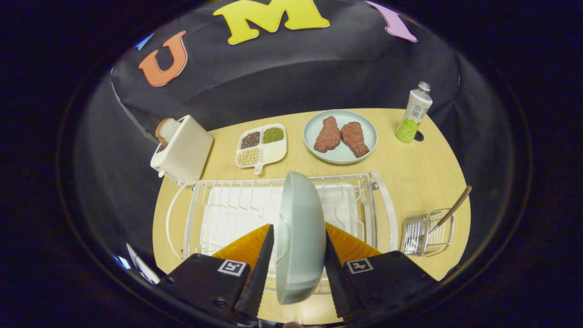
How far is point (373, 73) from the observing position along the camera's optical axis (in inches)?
15.07

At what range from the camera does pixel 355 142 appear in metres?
0.356

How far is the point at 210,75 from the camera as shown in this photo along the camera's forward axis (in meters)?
0.369

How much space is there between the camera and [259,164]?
0.380 meters

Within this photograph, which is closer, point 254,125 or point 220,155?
point 220,155

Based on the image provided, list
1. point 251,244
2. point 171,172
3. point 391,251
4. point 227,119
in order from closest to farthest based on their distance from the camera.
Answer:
point 391,251
point 251,244
point 171,172
point 227,119

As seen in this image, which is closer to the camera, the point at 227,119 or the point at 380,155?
the point at 380,155

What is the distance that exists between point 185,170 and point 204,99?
1.209 ft

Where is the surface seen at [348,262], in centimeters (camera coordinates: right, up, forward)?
(3.2, -6.6, 6.6)

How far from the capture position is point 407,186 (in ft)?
0.884

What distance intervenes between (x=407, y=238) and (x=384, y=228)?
0.065m

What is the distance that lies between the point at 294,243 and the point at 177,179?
1.424ft

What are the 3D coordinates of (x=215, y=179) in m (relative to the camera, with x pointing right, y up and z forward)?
(-0.252, -0.045, 0.409)

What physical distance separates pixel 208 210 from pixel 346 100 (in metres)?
0.666

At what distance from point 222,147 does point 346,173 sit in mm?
434

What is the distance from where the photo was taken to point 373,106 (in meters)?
0.534

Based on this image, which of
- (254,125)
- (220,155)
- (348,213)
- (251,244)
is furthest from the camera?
(254,125)

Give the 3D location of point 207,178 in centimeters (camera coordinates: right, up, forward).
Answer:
(-29.4, -4.2, 42.1)

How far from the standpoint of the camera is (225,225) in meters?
0.309

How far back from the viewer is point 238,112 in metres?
0.563

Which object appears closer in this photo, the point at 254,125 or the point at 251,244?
the point at 251,244

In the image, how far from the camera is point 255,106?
0.545 meters

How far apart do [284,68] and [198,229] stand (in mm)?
656
